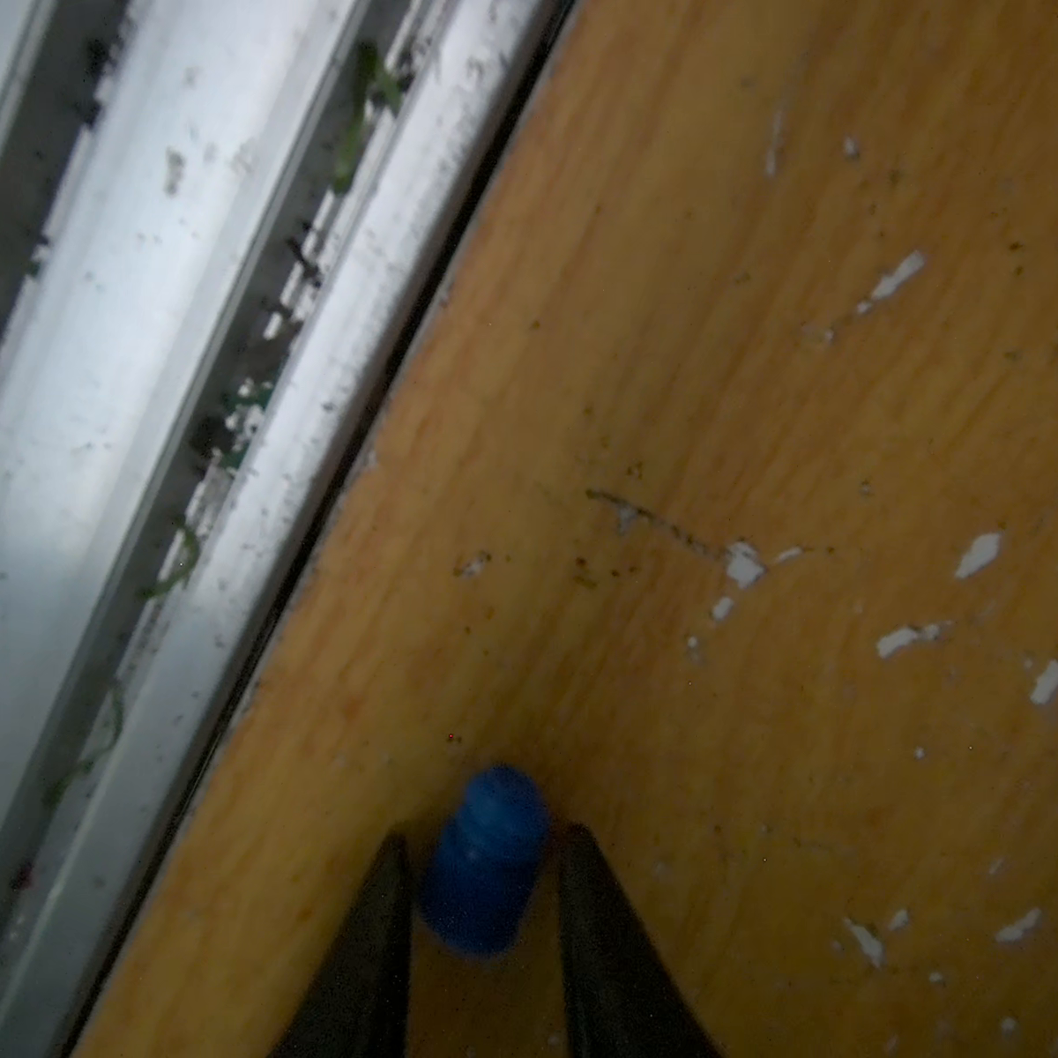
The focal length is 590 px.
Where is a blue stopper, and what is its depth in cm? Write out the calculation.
Position in the image: (482, 872)
Edges: (439, 843), (535, 877)
Size in the image = √((535 - 439)² + (877 - 843)²) = 102 px
True size ≈ 1.5 cm
Depth = focal length · true size / size in the image = 590 · 1.5 / 102 = 8.7 cm
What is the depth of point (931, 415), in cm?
9.4
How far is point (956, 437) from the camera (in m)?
0.095
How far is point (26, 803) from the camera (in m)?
0.089
